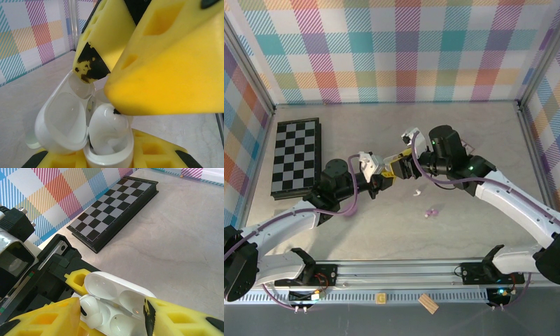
Would the tool's pointing direction hit within 0.8 centimeters of the white earbud at (90, 308)? Reply YES or NO. -> NO
How far do I need to slide sideways to line up with the open white charging case at (118, 288)? Measure in centimetres. -> The left-right offset of the open white charging case at (118, 288) with respect to the end effector is 0.5 centimeters right.
Given the gripper's current pointing direction, how far ahead of the fingertips is the open white charging case at (118, 288)? Measure in centimetres. -> The forward offset of the open white charging case at (118, 288) from the gripper's fingertips along the approach axis is 0.9 centimeters.
What vertical jog, in the tool frame, puts the fingertips in line with the open white charging case at (118, 288)? Measure in centimetres. -> According to the wrist camera, the open white charging case at (118, 288) sits relative to the claw's center line at 0.6 centimeters up.
